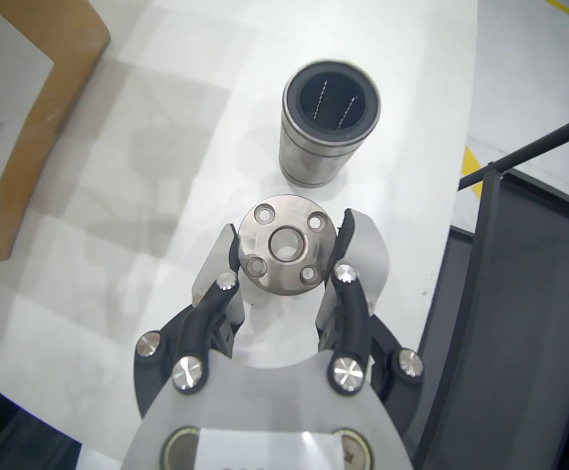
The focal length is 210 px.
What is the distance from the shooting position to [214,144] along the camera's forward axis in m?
0.178

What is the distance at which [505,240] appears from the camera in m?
0.374

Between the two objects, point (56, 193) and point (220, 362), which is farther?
point (56, 193)

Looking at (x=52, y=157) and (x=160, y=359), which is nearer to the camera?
(x=160, y=359)

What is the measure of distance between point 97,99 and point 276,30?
180 millimetres

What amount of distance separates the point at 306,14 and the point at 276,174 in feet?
0.551

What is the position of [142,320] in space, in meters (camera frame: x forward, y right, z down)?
(0.163, -0.105, 0.072)

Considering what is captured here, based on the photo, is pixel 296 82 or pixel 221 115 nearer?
pixel 296 82

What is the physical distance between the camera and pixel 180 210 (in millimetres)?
172

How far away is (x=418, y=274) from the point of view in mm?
163

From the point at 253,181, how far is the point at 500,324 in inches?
19.93

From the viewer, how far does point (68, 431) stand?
153mm

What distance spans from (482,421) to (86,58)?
740mm

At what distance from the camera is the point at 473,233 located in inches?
29.41

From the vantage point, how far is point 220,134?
7.05 inches

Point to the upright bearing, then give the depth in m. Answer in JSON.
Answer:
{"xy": [326, 151], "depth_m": 0.109}

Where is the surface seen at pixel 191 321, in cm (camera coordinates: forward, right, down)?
(7.4, -3.0, 3.3)

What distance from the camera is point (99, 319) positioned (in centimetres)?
16.3

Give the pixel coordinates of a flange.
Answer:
(286,252)

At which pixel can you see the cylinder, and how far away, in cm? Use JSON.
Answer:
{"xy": [329, 134], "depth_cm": 10.4}
